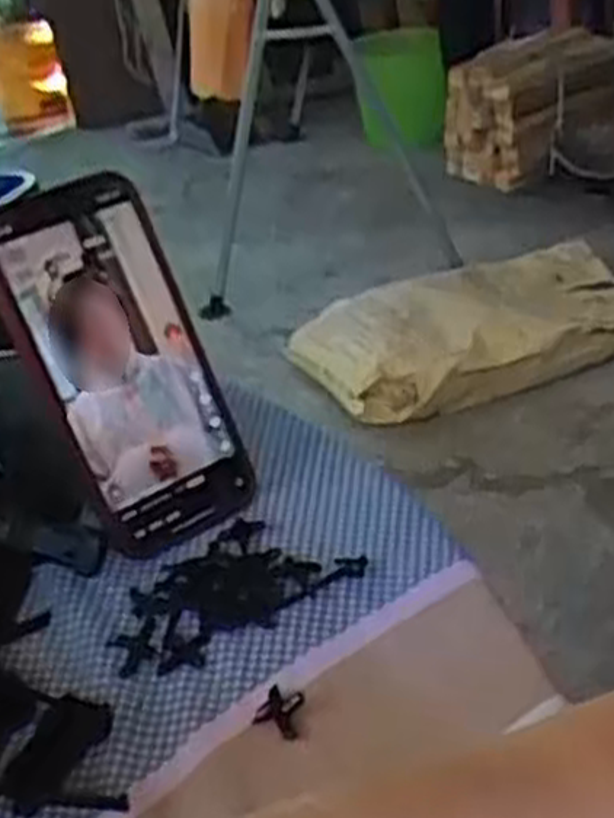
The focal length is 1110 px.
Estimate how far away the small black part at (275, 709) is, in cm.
40.8
